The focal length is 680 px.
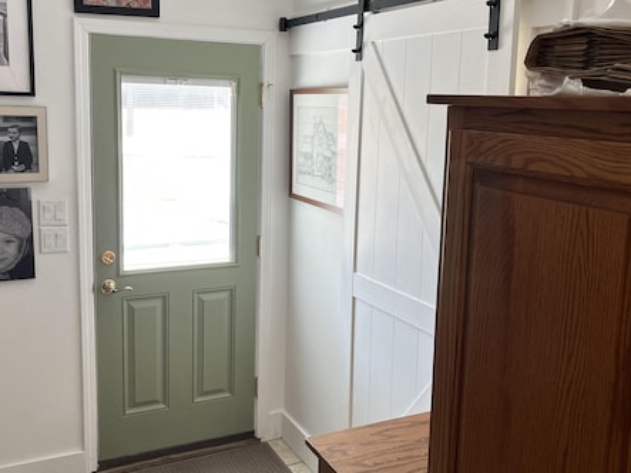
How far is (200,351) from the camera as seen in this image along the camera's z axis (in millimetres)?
3383

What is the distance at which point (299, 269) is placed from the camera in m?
3.35

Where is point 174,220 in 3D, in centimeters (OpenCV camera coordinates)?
(-67, -8, 322)

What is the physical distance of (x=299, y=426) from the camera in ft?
11.3

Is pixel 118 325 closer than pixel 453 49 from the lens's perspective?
No

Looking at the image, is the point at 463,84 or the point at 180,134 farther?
the point at 180,134

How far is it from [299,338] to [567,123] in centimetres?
260

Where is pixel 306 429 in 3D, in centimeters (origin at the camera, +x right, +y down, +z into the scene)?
(-4, 94, 338)

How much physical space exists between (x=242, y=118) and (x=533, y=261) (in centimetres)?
241

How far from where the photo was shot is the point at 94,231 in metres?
3.04

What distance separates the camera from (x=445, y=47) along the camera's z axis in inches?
85.5

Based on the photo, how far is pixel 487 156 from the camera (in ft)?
3.39

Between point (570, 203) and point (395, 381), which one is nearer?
point (570, 203)

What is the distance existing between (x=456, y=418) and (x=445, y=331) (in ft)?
0.48

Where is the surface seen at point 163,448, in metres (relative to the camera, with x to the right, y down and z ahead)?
(-0.75, 1.04, 3.40)

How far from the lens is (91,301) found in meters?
3.07

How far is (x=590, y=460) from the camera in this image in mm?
917

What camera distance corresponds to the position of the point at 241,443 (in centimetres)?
353

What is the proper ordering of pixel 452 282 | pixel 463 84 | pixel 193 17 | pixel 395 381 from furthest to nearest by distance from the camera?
pixel 193 17, pixel 395 381, pixel 463 84, pixel 452 282

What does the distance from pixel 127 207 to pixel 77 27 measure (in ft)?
2.65

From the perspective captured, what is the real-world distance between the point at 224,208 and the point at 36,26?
1151mm

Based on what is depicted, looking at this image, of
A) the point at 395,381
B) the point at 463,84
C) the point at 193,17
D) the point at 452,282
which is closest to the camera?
the point at 452,282

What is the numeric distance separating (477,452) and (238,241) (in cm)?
234
